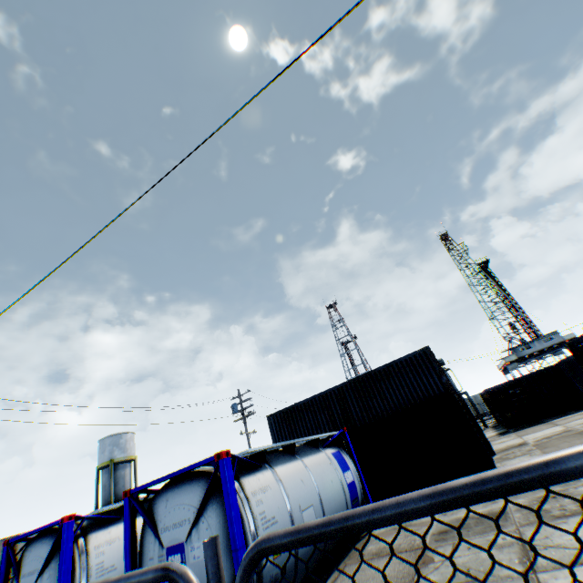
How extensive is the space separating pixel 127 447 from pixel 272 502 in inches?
1599

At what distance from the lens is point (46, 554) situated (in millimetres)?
7254

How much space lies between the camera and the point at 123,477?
3578cm

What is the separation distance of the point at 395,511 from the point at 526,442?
19062 millimetres

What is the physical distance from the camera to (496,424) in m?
28.9

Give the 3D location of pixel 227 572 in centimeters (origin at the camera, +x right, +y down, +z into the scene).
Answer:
(-109, 477, 495)

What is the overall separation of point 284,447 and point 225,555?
3.49m

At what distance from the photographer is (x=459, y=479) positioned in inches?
35.4

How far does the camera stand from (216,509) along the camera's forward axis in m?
5.42

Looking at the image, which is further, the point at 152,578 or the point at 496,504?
the point at 496,504

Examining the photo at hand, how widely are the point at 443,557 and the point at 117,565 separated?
7.94 meters

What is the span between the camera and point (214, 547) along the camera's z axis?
3.92 feet

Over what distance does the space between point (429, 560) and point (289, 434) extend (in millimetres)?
15040

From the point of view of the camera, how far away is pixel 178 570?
124 cm

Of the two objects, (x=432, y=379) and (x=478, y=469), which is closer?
(x=478, y=469)

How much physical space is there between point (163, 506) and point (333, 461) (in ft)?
17.3

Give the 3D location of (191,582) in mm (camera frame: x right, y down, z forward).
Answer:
(-413, 1205, 1207)

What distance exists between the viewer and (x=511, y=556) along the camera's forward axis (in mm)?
5059

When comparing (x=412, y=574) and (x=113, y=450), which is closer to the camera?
(x=412, y=574)

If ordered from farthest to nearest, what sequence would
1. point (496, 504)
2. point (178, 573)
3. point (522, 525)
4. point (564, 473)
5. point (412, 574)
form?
point (496, 504) > point (522, 525) > point (412, 574) > point (178, 573) > point (564, 473)

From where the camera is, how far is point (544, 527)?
18.4ft

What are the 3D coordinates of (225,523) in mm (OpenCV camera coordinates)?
(-1194, 4191, 5270)

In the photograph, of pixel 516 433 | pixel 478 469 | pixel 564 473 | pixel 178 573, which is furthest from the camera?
pixel 516 433
